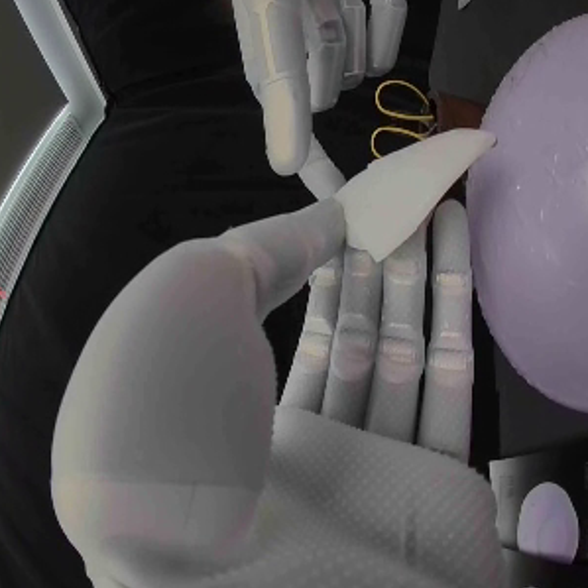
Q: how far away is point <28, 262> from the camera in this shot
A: Around 36.1 inches.
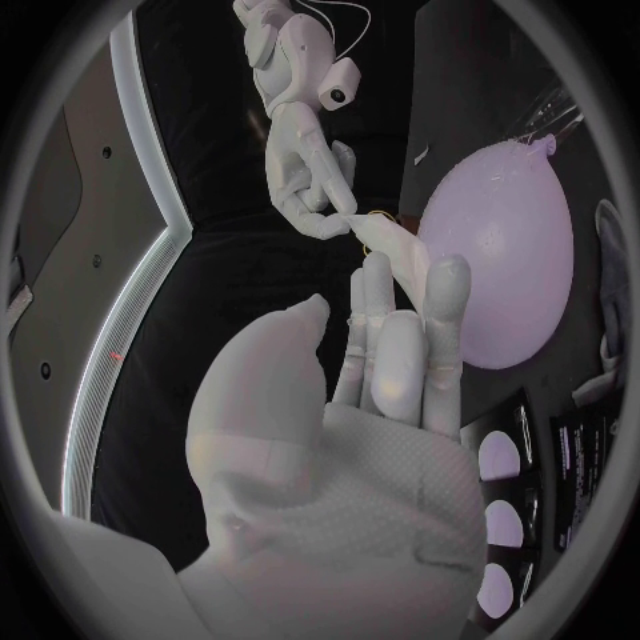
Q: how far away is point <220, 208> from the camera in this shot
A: Around 50.1 inches.
